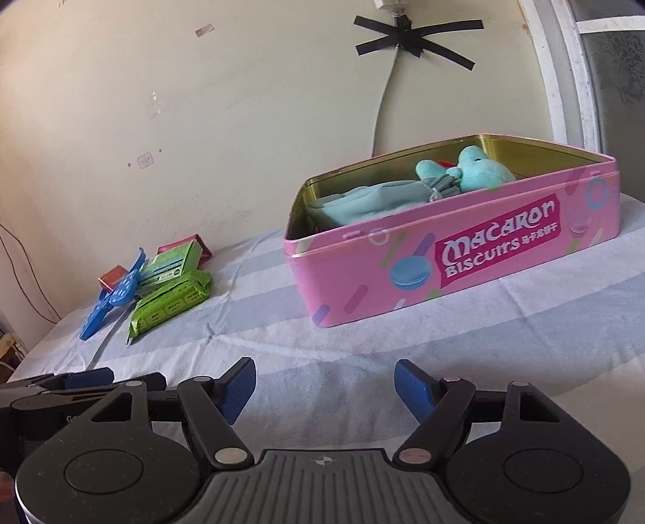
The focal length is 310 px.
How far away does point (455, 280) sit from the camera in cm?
20.5

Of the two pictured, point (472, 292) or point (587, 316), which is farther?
point (472, 292)

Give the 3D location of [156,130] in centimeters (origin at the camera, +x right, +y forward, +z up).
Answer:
(-29.1, 46.4, 23.7)

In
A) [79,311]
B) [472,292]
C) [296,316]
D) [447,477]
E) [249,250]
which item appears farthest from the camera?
[79,311]

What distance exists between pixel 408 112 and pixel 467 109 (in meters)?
0.105

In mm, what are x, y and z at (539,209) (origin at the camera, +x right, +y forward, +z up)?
(151, 181, 41)

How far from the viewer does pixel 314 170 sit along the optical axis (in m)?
0.497

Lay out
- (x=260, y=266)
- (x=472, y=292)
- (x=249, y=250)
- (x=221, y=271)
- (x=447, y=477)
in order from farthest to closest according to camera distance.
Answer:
1. (x=249, y=250)
2. (x=221, y=271)
3. (x=260, y=266)
4. (x=472, y=292)
5. (x=447, y=477)

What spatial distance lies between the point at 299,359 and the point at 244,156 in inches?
15.33

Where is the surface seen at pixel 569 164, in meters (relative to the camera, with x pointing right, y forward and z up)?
(0.257, 0.242, 0.109)

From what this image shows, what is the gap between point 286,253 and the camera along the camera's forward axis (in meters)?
0.209

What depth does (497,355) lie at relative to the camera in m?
0.149

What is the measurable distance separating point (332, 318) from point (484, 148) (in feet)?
1.292

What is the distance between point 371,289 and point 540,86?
1.751 feet

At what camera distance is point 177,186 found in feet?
1.674

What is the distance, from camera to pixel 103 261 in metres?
0.579

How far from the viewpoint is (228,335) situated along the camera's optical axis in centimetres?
26.1

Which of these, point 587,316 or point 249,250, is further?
point 249,250

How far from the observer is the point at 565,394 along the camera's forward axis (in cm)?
10.9

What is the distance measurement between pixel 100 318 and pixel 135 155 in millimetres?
295

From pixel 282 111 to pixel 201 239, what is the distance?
250 millimetres

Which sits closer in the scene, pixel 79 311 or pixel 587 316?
pixel 587 316

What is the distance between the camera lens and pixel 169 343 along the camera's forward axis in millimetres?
285
